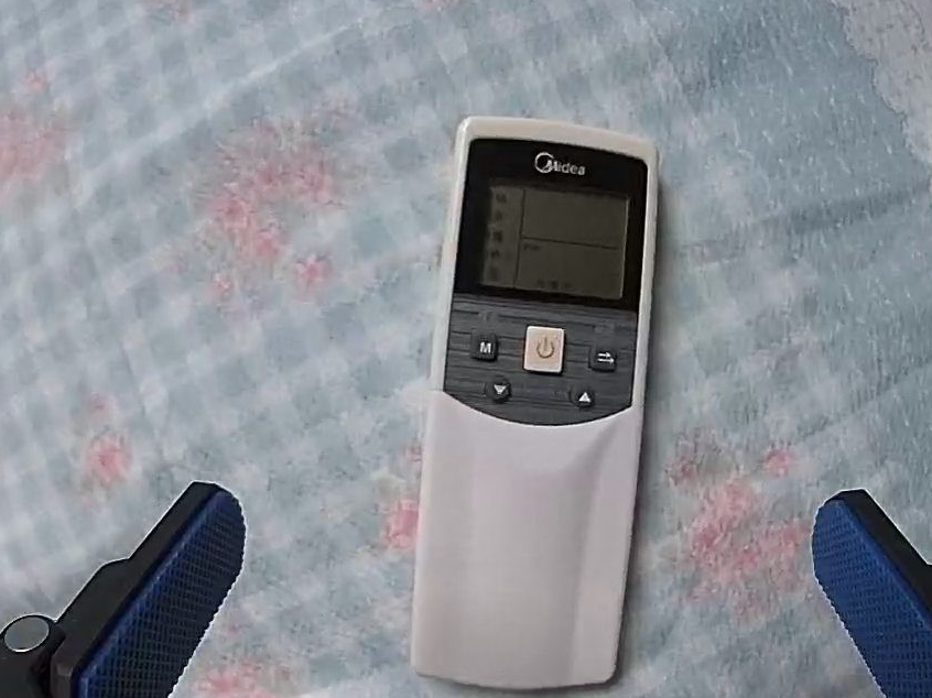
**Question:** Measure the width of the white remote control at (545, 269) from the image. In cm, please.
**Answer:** 5.5cm.

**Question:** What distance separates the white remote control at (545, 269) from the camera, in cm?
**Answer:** 17.8cm.

